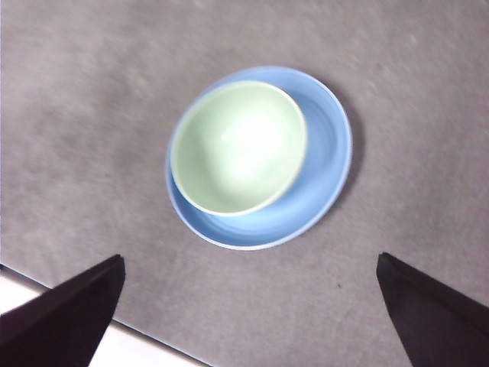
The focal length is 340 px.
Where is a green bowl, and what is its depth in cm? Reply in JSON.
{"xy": [240, 141], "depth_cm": 38.4}
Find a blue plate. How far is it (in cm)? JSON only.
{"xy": [269, 227], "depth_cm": 34.9}
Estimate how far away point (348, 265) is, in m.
0.316
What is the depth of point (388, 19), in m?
0.376
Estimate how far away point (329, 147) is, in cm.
35.4
